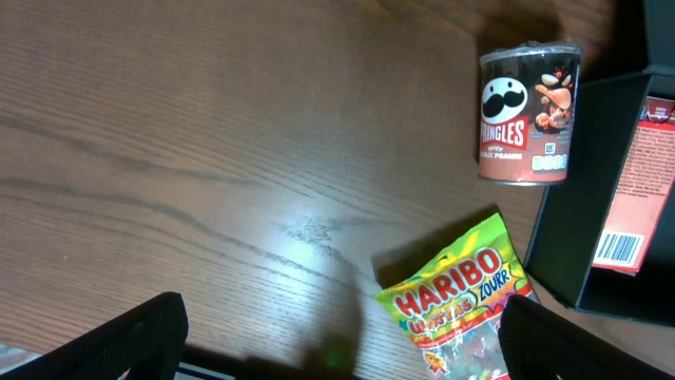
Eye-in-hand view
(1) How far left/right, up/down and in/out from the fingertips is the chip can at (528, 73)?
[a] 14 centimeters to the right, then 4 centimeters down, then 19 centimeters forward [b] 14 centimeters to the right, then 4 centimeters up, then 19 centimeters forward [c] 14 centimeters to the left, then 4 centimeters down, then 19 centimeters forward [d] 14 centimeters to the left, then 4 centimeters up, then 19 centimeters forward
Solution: [b]
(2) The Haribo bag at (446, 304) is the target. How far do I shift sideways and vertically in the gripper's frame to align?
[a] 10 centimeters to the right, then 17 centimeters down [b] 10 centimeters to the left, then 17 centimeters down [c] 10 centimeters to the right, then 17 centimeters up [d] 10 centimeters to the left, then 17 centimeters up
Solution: [a]
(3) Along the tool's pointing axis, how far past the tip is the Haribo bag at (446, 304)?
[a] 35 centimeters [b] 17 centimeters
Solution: [b]
